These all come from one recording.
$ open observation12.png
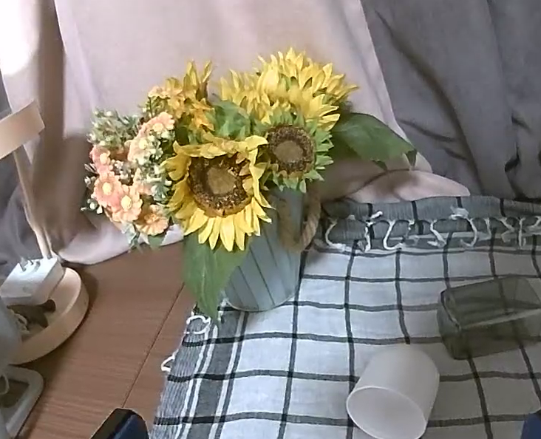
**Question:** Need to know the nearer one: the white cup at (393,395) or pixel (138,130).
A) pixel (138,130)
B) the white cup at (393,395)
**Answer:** B

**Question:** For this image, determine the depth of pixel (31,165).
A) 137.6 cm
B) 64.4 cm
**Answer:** B

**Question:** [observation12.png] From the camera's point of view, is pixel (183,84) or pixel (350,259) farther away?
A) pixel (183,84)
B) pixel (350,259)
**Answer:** B

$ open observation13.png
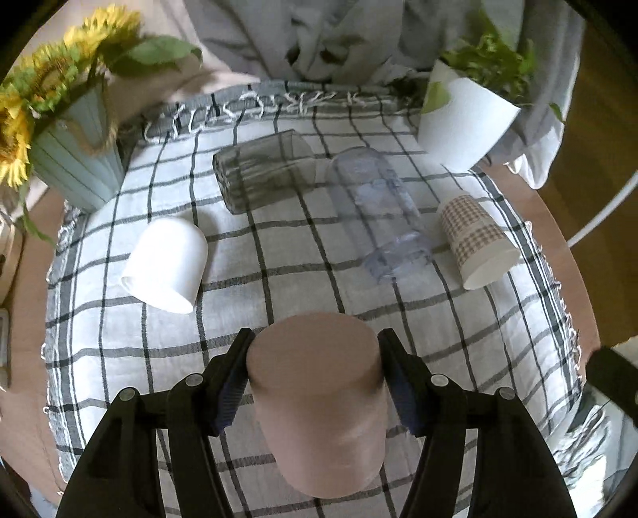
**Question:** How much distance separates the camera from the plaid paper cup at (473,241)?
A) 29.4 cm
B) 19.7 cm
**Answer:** B

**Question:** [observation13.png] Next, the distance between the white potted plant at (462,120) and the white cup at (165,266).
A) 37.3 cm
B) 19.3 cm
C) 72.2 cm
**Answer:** A

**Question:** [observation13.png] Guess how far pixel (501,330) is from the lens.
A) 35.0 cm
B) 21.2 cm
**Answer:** B

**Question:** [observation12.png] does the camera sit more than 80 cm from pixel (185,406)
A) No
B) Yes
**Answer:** A

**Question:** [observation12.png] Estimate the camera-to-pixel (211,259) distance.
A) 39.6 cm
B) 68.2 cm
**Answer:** A

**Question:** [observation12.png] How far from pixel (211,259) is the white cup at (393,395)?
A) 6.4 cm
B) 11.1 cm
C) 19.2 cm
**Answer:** C

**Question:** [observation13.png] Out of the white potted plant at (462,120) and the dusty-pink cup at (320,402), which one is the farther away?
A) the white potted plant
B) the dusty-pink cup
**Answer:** A

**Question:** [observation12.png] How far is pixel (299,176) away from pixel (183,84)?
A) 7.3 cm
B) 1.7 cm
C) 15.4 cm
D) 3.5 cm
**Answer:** C

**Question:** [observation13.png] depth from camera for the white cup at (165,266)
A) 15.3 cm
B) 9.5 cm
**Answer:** A

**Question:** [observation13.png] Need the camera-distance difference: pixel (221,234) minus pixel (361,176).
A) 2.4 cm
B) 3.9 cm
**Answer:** B

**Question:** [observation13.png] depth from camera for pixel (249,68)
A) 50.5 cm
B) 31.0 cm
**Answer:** B

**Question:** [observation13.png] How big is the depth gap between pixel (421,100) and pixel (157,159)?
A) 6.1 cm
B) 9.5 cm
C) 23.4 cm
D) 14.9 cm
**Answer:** A

